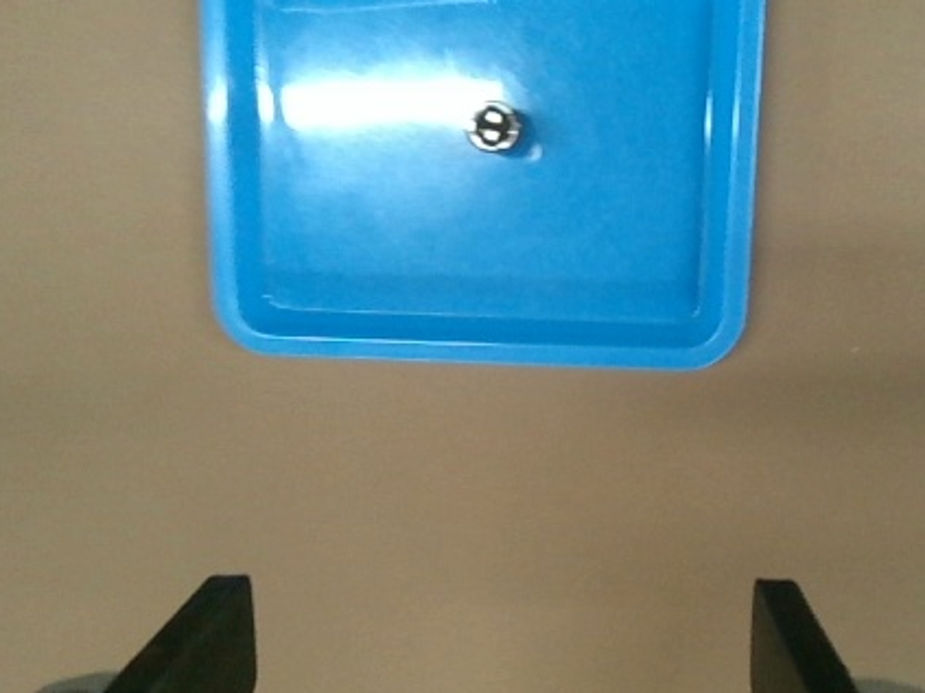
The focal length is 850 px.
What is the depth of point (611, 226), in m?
0.543
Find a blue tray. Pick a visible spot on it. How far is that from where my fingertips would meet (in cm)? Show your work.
Where the fingertips would meet: at (502, 627), depth ≈ 16.4 cm
Blue tray: at (377, 232), depth ≈ 55.1 cm
Ahead = object depth - fingertip depth = 55.1 - 16.4 = 38.7 cm
Right of the fingertips ≈ -10.6 cm
Down from the fingertips ≈ -11.0 cm
Total distance = √(ahead² + right² + down²) = √(38.7² + (-10.6)² + (-11.0)²) = 41.6 cm
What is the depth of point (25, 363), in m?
0.578
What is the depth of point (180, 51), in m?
0.537
